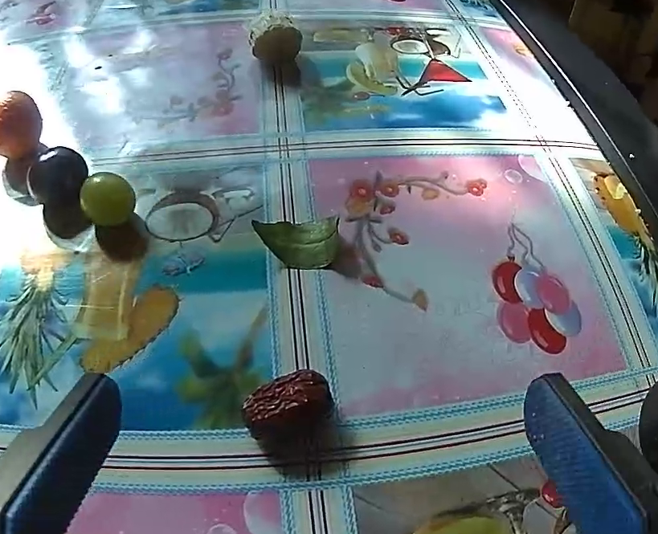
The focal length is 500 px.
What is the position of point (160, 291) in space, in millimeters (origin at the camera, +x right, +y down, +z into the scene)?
(-66, 10, 187)

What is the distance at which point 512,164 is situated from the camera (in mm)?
242

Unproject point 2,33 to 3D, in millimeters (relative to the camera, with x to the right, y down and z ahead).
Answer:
(-270, -190, 309)

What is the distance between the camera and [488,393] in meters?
0.169

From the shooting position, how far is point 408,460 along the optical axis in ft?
0.504

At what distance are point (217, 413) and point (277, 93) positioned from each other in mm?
182

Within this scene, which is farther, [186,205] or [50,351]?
[186,205]

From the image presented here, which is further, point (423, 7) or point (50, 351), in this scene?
point (423, 7)

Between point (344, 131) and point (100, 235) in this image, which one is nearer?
point (100, 235)

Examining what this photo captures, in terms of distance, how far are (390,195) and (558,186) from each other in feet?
0.303

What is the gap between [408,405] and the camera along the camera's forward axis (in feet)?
0.543

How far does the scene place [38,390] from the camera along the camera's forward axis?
0.157 metres

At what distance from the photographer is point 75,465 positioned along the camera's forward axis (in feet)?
0.264

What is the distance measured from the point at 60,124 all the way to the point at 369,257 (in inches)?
7.49

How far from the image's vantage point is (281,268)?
0.197 m

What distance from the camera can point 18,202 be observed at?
0.209 m

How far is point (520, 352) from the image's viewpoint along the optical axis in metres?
0.180

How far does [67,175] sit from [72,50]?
0.154 m

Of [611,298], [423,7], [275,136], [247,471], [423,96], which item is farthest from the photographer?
[423,7]

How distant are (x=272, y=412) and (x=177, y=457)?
0.123ft

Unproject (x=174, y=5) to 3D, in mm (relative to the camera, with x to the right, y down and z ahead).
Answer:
(-119, -201, 330)

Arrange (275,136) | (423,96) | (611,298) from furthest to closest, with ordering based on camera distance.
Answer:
1. (423,96)
2. (275,136)
3. (611,298)

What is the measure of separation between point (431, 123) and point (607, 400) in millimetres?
167
